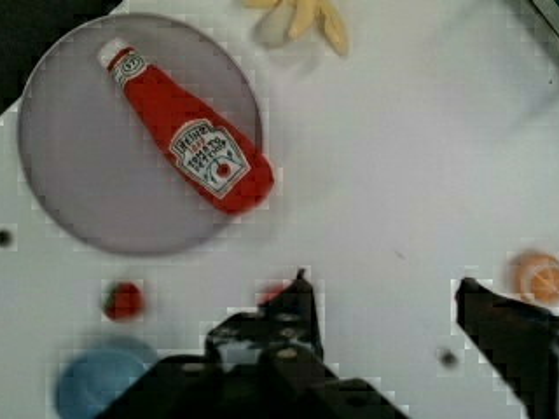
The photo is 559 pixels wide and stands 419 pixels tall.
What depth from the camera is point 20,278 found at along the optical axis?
0.549 meters

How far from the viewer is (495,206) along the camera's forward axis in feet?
1.869

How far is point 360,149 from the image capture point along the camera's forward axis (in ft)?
1.852

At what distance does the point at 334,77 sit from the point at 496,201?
8.50 inches

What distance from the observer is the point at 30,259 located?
0.548m

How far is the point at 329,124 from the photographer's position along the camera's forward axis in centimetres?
56.3

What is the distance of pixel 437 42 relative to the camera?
56.9 cm

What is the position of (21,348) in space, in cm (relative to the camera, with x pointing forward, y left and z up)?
(54.9, 26.0, -14.0)

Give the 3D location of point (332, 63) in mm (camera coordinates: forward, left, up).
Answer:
(563, -56, 153)

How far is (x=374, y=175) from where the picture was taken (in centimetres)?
56.4

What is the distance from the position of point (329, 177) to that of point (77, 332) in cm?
30.0

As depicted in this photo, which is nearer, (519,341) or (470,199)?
(519,341)

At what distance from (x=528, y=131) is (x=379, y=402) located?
55.9cm

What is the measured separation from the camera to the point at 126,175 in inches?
21.80

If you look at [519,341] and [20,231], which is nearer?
[519,341]

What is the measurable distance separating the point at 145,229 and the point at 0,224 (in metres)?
0.144

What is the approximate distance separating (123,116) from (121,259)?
0.480ft

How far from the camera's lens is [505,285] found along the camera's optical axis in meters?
0.568

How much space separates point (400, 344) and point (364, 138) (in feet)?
0.715

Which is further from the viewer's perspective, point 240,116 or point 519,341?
point 240,116

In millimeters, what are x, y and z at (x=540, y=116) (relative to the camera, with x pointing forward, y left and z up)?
(572, -278, 100)
